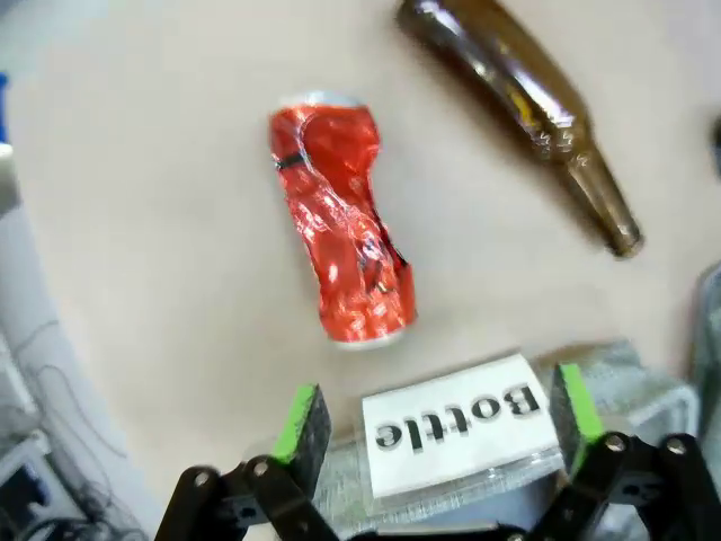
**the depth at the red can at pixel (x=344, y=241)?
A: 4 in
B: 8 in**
B

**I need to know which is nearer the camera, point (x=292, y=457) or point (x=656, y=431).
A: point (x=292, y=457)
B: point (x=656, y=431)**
A

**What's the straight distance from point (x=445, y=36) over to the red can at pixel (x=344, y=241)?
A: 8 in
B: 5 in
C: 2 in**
B

